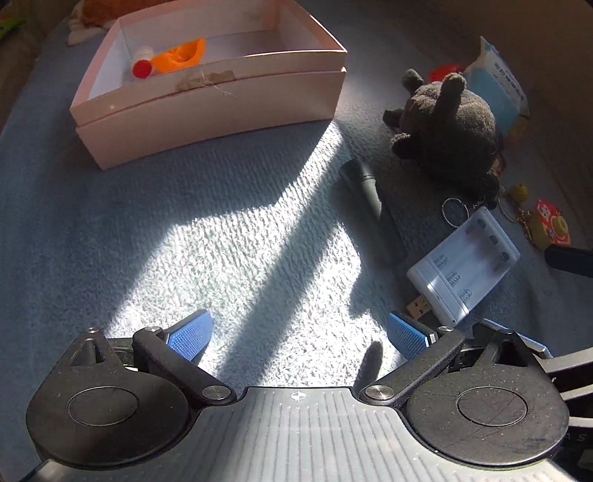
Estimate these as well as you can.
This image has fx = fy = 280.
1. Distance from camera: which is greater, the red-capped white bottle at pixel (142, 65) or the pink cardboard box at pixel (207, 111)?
The red-capped white bottle.
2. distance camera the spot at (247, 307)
15.9 centimeters.
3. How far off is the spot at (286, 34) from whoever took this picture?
25.0 centimeters.
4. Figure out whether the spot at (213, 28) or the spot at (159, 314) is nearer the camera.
The spot at (159, 314).
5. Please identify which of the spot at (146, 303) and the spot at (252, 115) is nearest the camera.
The spot at (146, 303).
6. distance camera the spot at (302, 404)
5.8 centimeters.
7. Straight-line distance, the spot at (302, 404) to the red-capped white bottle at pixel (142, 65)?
32.3 centimeters.
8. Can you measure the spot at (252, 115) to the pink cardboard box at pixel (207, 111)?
3.5 centimeters.
